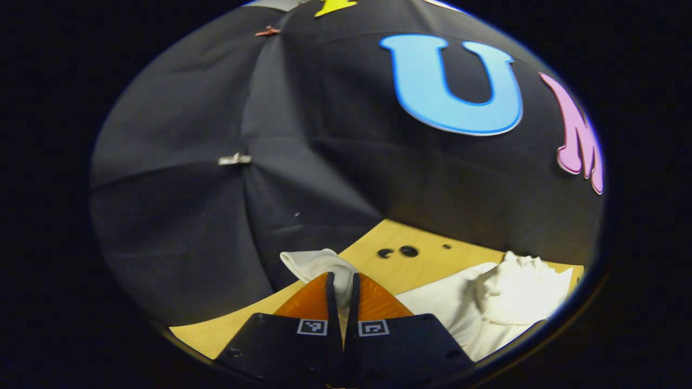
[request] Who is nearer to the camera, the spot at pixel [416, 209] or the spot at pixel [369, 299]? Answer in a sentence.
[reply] Checking the spot at pixel [416, 209] against the spot at pixel [369, 299], the one with less depth is the spot at pixel [369, 299].
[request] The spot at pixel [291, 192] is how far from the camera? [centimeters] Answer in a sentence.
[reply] The spot at pixel [291, 192] is at a depth of 56.2cm.
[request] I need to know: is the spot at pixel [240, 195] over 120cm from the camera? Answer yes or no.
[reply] No
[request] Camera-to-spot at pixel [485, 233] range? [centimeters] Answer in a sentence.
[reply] The distance between the camera and the spot at pixel [485, 233] comes out to 35.2cm.
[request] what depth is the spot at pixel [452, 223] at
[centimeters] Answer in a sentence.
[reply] Along the camera's viewing axis, the spot at pixel [452, 223] is 41.5cm out.
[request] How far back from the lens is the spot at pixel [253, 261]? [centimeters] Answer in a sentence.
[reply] In camera coordinates, the spot at pixel [253, 261] has a depth of 53.4cm.
